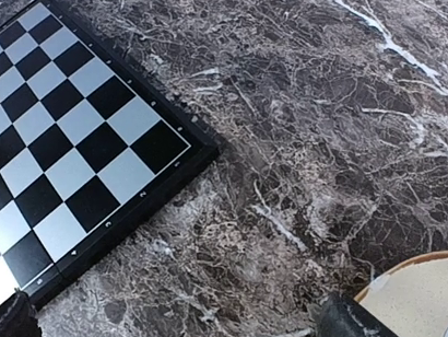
Question: side-to-side offset of the board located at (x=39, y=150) from fingertips
(in centimetres)
Answer: Probably 11.1 cm to the left.

Question: if the hand moves 50 cm straight ahead, does it still fall short of the board
Answer: no

